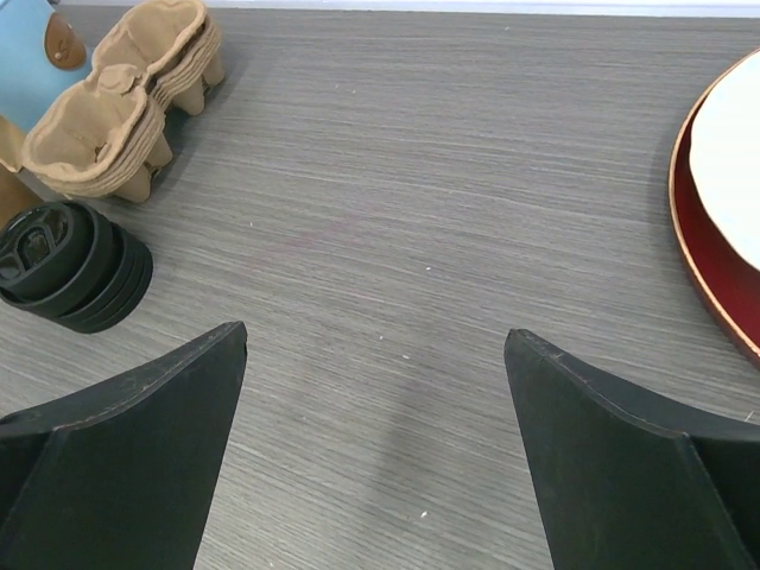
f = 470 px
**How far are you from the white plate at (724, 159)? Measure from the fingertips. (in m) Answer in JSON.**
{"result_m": 0.24}

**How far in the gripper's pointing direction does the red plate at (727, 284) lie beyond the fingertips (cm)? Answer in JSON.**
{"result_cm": 8}

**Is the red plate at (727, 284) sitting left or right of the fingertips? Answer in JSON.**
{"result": "right"}

